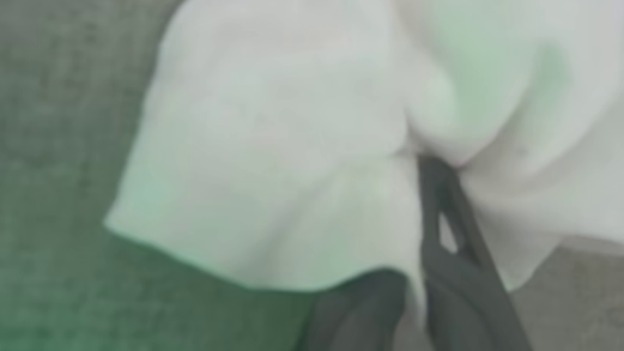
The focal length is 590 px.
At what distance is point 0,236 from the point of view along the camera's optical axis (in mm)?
83

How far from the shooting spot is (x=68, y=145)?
8.4cm

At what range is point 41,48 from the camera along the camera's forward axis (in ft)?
0.27

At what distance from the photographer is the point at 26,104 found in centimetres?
8.2

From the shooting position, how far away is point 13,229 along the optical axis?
0.272ft

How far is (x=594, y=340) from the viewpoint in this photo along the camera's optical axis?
0.405 ft

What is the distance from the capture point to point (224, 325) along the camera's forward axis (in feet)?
0.30

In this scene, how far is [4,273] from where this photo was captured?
0.273ft

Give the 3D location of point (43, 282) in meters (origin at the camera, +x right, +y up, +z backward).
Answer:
(-0.034, -0.013, -0.085)

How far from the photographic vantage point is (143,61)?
0.283ft
